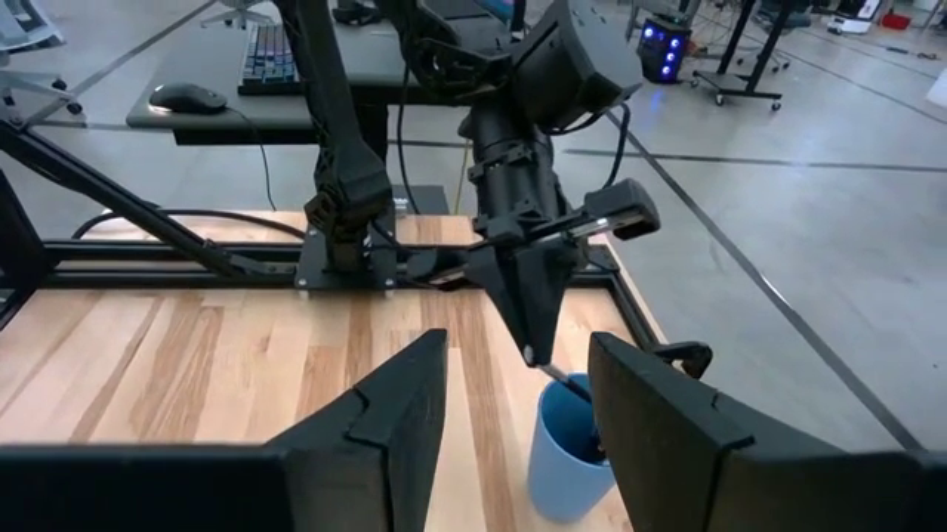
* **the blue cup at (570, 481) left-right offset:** Right 62 mm.
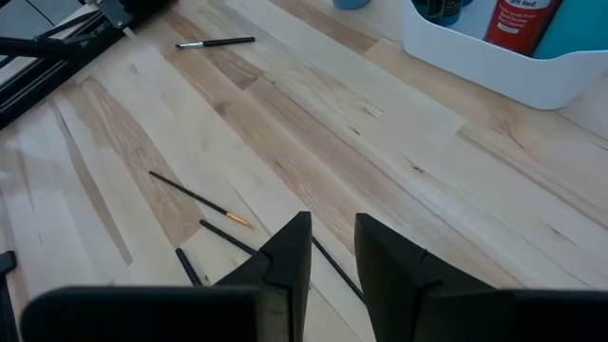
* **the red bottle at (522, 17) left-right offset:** Right 176 mm.
